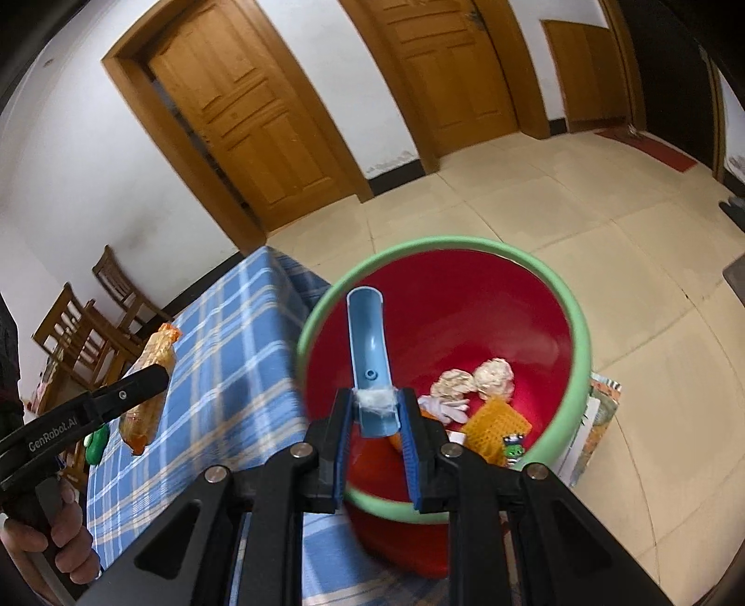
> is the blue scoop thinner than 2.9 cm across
yes
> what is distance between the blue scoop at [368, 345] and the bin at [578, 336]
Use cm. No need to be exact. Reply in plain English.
As the crow flies, the blue scoop to the bin is 13 cm.
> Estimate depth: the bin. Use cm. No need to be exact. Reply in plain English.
From the viewpoint of this photo, the bin is 14 cm away.
